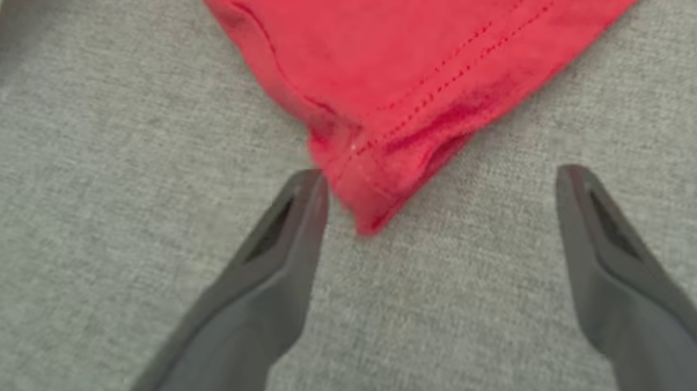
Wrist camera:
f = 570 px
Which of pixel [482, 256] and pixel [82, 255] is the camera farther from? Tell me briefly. The more distant is pixel [82, 255].
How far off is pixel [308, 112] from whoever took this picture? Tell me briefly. Maybe 12.2 cm.
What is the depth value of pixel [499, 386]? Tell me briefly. 10.6 cm, roughly.
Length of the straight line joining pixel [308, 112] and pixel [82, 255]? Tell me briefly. Best guess: 6.3 cm.
